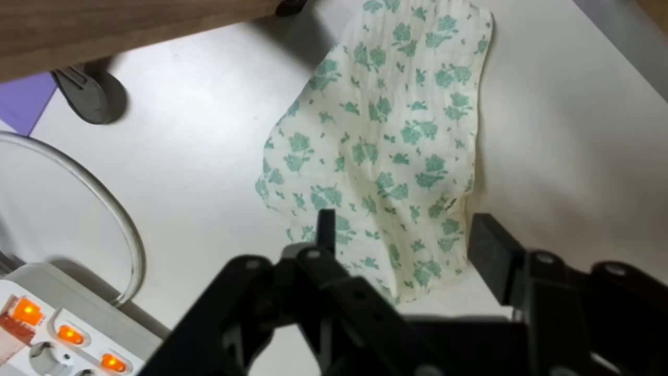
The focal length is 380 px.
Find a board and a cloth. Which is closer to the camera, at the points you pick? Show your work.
Board: pixel (131, 26), depth ≈ 14.6 cm
Cloth: pixel (386, 131), depth ≈ 30.4 cm
Comparison: 14.6 < 30.4
Answer: board
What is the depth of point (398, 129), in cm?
30.3
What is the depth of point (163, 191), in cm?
33.8
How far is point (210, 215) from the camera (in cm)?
34.0
